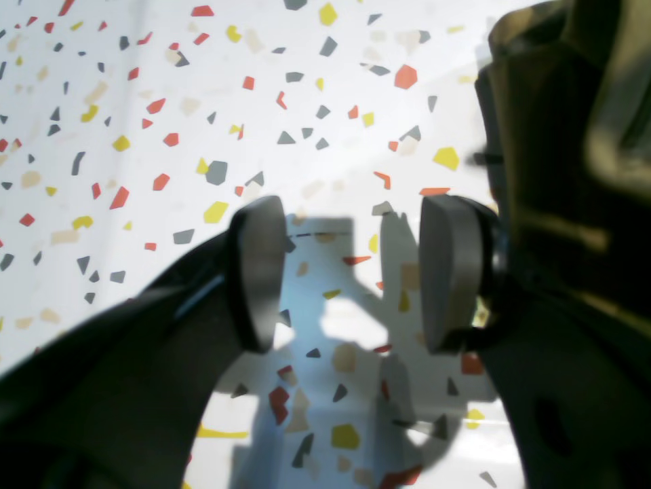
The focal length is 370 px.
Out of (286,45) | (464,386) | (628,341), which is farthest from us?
(286,45)

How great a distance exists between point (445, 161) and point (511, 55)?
59 millimetres

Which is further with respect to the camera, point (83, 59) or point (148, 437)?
point (83, 59)

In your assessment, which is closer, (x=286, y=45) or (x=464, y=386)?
(x=464, y=386)

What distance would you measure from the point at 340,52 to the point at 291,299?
0.453 feet

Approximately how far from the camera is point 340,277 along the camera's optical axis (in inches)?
7.13

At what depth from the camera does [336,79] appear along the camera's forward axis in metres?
0.204

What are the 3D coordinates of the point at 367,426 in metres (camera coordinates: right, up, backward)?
(0.019, -0.082, -0.163)

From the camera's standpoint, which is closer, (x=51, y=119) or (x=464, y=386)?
(x=464, y=386)

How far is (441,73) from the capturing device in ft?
0.616

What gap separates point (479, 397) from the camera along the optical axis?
0.152 m

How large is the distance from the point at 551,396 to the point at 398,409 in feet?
0.348

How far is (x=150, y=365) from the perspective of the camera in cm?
6.8

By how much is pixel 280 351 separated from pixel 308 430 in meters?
0.038

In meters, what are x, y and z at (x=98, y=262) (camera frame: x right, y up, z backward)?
(-0.126, -0.010, -0.219)

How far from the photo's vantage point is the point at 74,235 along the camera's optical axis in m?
0.227

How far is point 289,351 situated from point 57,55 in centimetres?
25.0

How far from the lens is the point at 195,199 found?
0.211 m

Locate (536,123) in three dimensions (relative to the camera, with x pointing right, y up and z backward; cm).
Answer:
(9.6, 5.5, -15.9)

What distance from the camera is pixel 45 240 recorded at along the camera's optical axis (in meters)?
0.231

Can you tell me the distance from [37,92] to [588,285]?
1.118ft

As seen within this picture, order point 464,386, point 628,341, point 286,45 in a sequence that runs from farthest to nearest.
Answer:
point 286,45
point 464,386
point 628,341

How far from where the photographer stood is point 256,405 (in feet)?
0.588
